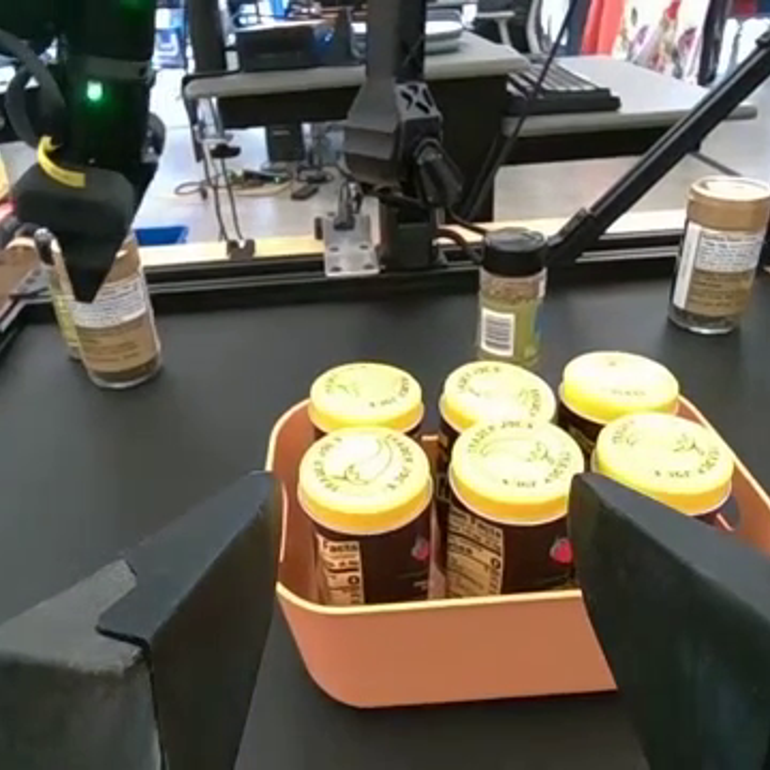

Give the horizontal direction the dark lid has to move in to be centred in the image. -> Left.
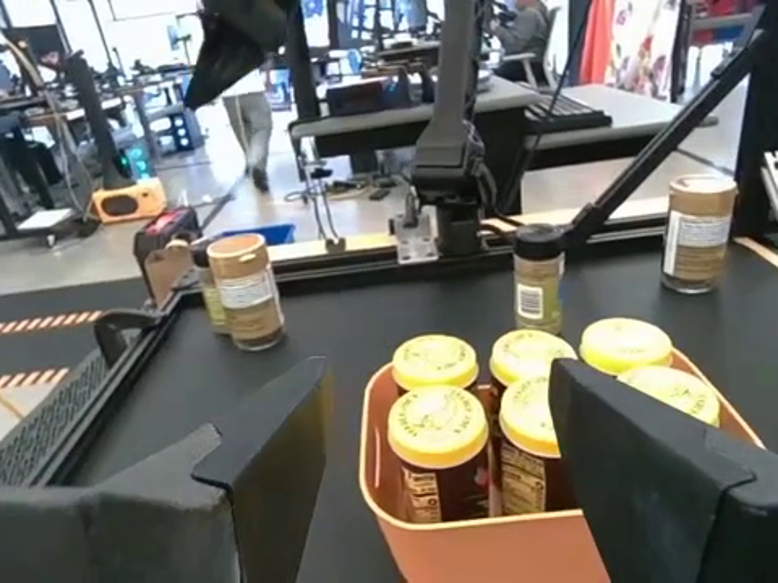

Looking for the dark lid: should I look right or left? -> Right.
